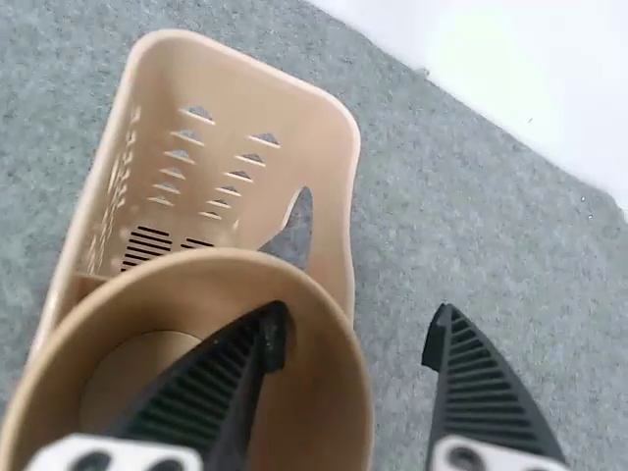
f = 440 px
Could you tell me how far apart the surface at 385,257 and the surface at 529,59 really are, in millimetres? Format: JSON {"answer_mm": 260}
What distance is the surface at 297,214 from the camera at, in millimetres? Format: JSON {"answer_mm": 283}
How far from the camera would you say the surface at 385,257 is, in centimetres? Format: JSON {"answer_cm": 30.7}
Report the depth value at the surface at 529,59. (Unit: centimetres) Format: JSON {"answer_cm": 41.7}
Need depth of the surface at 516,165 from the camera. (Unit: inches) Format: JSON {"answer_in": 15.6}
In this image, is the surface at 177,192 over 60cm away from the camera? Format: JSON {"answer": false}
